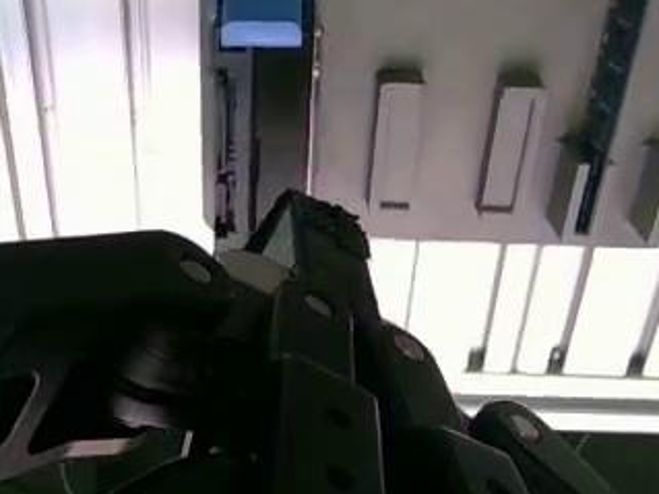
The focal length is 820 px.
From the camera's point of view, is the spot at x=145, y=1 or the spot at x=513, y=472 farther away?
The spot at x=145, y=1.

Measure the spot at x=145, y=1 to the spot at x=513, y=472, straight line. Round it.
11 inches.

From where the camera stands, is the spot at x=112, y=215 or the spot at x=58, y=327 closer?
The spot at x=58, y=327.

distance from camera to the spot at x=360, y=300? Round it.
5 inches.

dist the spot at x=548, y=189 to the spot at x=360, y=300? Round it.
9 inches.

